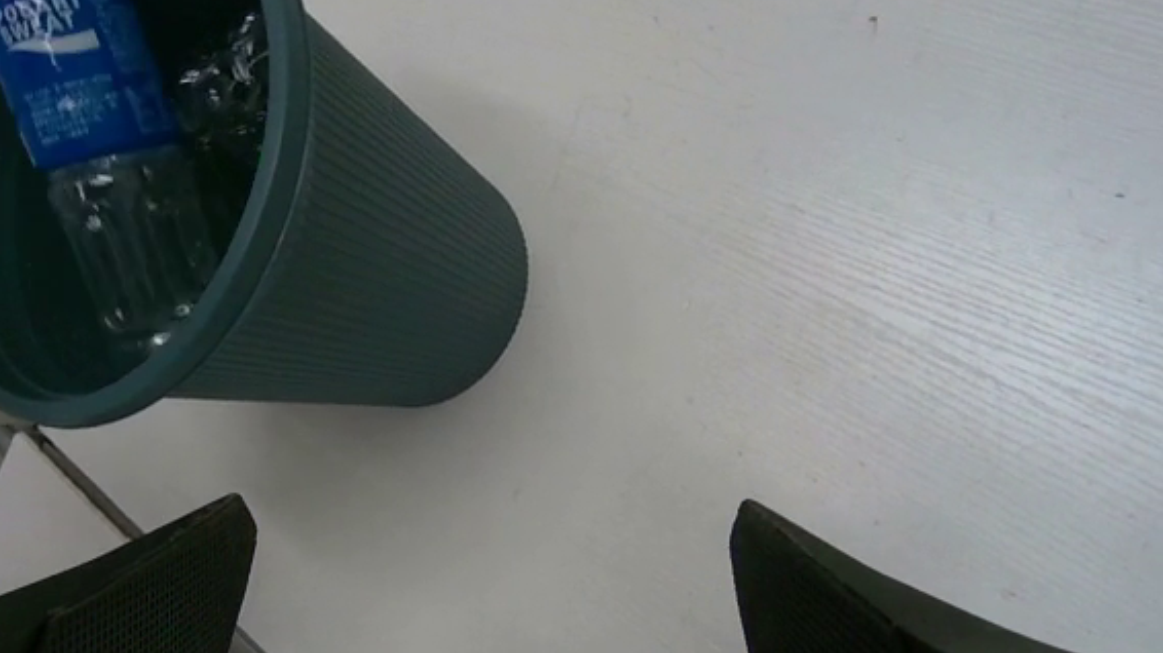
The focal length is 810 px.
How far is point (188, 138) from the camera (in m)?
0.380
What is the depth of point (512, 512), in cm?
49.9
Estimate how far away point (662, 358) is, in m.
0.464
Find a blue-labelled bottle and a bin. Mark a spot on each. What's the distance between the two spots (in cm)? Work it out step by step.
Blue-labelled bottle: at (60, 29), depth ~ 33.2 cm
Bin: at (370, 278), depth ~ 35.5 cm
Gap across the image ~ 16.1 cm
Depth gap = 35.5 - 33.2 = 2.3 cm
Straight-line distance = sqrt(gap across the image**2 + depth gap**2) = sqrt(16.1**2 + 2.3**2) = 16.3 cm
